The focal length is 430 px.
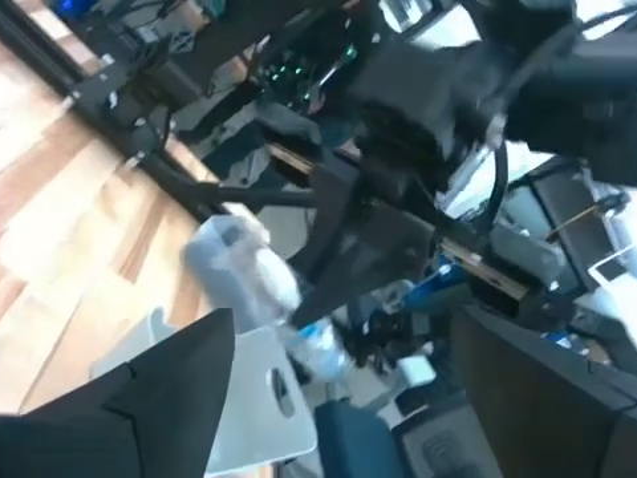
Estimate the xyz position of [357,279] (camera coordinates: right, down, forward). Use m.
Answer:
(0.019, 0.020, 0.217)

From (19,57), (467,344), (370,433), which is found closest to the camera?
(467,344)

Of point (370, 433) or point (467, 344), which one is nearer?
point (467, 344)

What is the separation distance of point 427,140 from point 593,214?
5.818m

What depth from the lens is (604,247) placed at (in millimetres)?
5023

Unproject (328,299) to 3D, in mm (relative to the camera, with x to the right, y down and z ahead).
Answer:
(5, 31, 219)

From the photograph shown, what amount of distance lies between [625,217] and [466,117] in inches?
217.83

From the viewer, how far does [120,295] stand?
1.447 ft

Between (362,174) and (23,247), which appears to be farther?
(23,247)

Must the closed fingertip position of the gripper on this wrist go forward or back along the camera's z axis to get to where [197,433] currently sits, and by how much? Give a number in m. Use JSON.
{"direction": "back", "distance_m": 0.031}

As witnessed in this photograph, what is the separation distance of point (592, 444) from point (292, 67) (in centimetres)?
210.4

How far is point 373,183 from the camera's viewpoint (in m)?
0.224

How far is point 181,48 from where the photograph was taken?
54.1 centimetres

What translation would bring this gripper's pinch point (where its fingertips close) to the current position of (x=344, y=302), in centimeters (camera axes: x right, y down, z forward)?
(0.5, 1.2, 11.1)

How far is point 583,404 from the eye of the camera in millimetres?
64

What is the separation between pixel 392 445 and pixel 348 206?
1.543 metres

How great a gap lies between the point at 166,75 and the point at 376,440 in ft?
4.371

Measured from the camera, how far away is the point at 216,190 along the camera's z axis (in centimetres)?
66.1

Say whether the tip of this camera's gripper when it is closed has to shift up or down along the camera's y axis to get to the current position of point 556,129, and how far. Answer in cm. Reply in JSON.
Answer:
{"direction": "up", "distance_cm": 7.6}

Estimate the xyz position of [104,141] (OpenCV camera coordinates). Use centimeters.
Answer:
(-29.5, -13.4, 58.4)

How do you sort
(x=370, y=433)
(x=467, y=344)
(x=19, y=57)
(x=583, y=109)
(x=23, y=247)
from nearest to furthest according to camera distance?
(x=467, y=344), (x=583, y=109), (x=23, y=247), (x=19, y=57), (x=370, y=433)

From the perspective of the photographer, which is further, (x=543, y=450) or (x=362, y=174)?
(x=362, y=174)

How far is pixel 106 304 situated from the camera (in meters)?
0.417

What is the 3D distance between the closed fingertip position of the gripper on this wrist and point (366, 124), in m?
0.126

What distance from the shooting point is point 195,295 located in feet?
1.825

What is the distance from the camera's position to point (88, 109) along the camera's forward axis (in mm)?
557

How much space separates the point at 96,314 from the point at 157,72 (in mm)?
320
